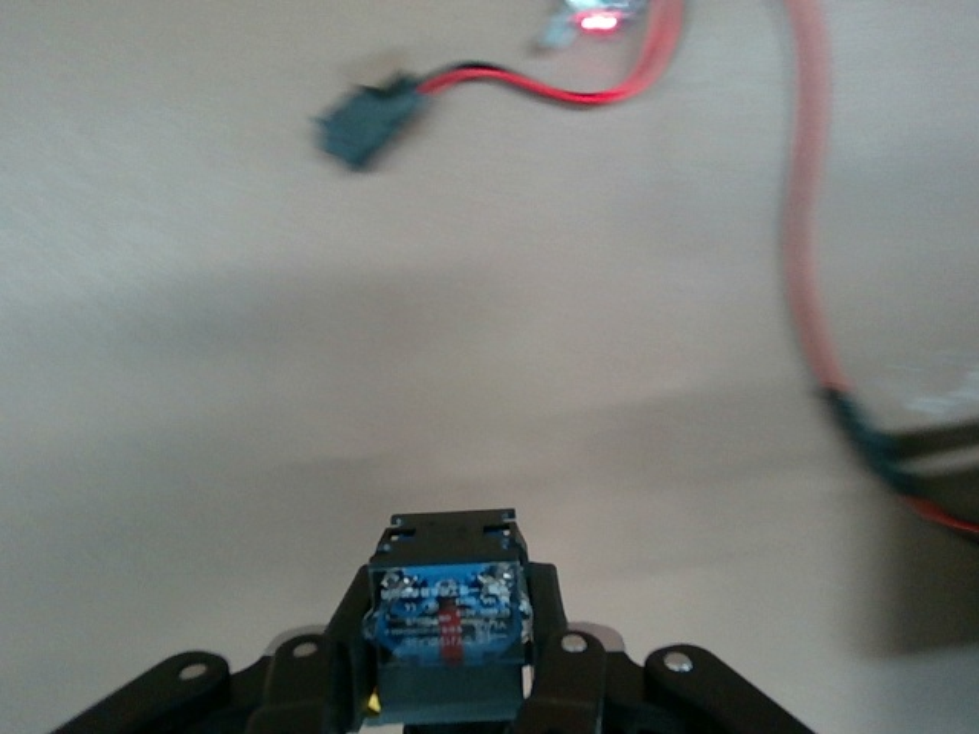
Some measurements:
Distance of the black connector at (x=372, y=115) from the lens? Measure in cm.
Approximately 19.6 centimeters.

